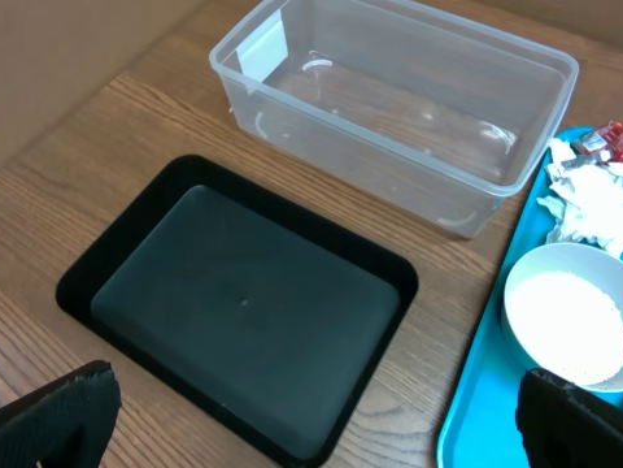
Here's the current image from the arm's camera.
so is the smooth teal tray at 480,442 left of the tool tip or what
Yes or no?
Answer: no
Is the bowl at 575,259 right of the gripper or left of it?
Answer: Looks like right.
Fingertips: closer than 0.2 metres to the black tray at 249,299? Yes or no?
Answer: no
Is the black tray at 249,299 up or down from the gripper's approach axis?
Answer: Move down.
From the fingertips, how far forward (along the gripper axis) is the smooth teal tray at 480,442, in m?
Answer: Approx. 0.151 metres.
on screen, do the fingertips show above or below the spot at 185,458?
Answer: In the picture, the fingertips are above the spot at 185,458.
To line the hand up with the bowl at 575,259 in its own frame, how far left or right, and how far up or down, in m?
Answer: Shift 0.220 metres right and 0.105 metres down.
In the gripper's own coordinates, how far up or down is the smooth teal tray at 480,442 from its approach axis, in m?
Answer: It's 0.215 metres down in the gripper's frame.
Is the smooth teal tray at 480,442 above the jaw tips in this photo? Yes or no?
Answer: No.
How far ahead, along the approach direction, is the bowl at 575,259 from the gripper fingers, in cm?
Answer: About 24.5 centimetres, forward only.
